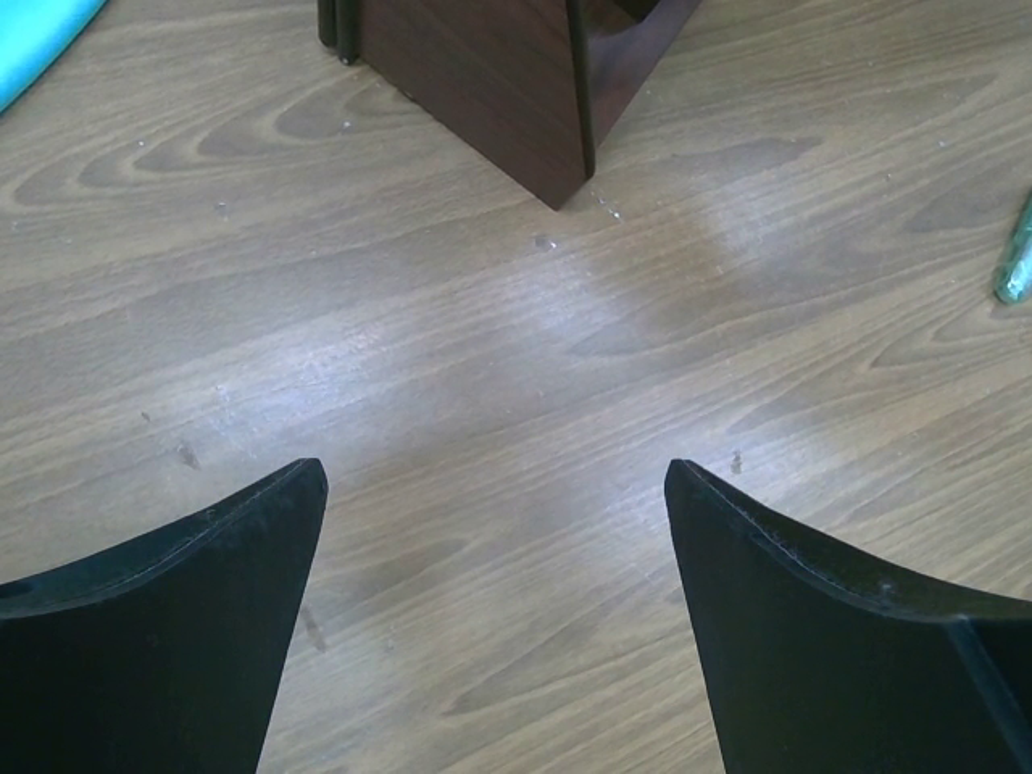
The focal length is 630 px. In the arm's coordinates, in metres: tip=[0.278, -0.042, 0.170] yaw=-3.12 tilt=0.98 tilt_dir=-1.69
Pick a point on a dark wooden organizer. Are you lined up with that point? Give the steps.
Dark wooden organizer: at (532, 79)
Going straight down, the gripper lands at: (439, 464)
Error right in the picture ≈ 0.026 m
Error up in the picture ≈ 0.143 m
Picture right, in the arm's axes = (cos(yaw), sin(yaw)) = (cos(-3.12), sin(-3.12)) = (-1.000, -0.022)
Picture up, in the arm's axes = (-sin(yaw), cos(yaw)) = (0.022, -1.000)
Move = error right × picture right + error up × picture up = 0.026 × (-1.000, -0.022) + 0.143 × (0.022, -1.000) = (-0.023, -0.144) m
Target = tip + move = (0.278, -0.042) + (-0.023, -0.144) = (0.255, -0.186) m
Distance to move = √((-0.023)² + (-0.144)²) = 0.146 m
Lined up (within 0.02 m)? 0.146 ≥ 0.02, so no
